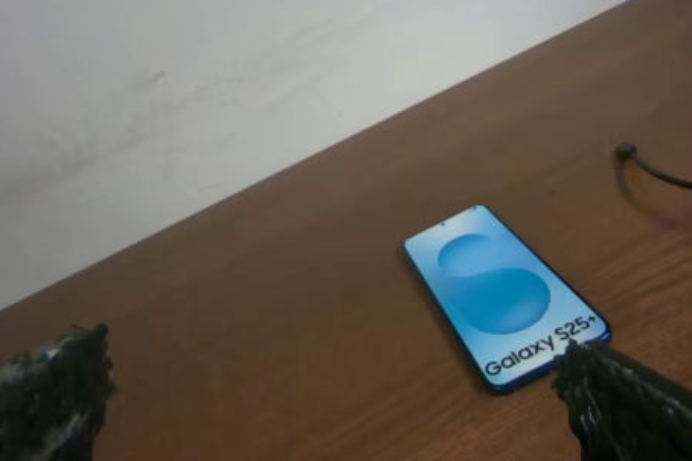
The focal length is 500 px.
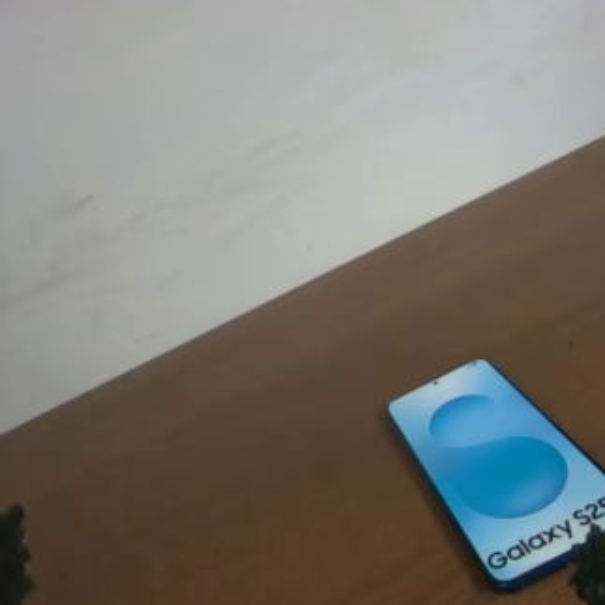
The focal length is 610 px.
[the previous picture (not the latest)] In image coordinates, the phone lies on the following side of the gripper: right.
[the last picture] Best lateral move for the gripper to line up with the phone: right.
